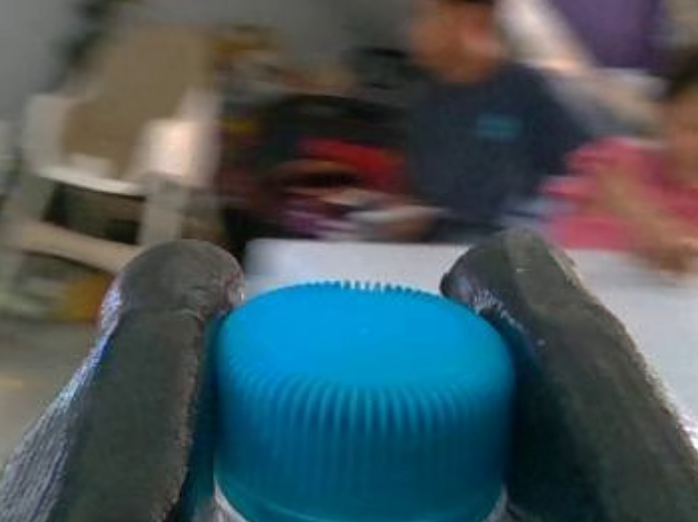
Is the bottle at 361,441 more distant from the camera than 120 millimeters?
no
Is the spot at pixel 344,295 more distant from the camera than 100 millimeters?
no
Is the spot at pixel 322,451 more distant from the camera than 100 millimeters?
no
